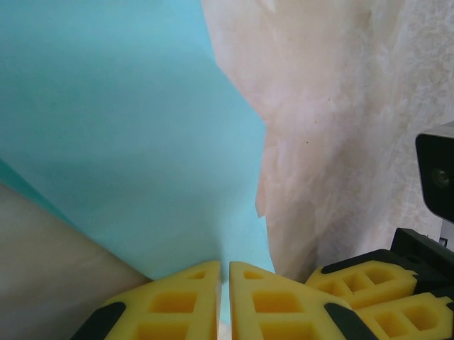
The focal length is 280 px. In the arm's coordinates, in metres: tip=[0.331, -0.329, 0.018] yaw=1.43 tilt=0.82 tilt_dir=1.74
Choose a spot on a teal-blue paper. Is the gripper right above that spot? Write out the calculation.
Teal-blue paper: at (128, 136)
Going straight down, the gripper lands at: (215, 269)
Offset right in the picture ≈ -0.029 m
Offset up in the picture ≈ 0.047 m
Picture right, in the arm's axes = (cos(yaw), sin(yaw)) = (cos(1.43), sin(1.43)) = (0.140, 0.990)
Picture up, in the arm's axes = (-sin(yaw), cos(yaw)) = (-0.990, 0.140)
Move = offset right × picture right + offset up × picture up = -0.029 × (0.140, 0.990) + 0.047 × (-0.990, 0.140) = (-0.051, -0.022) m
Target = tip + move = (0.331, -0.329) + (-0.051, -0.022) = (0.280, -0.351) m
Length of the move = √((-0.051)² + (-0.022)²) = 0.056 m
Lined up (within 0.02 m)? 0.056 ≥ 0.02, so no
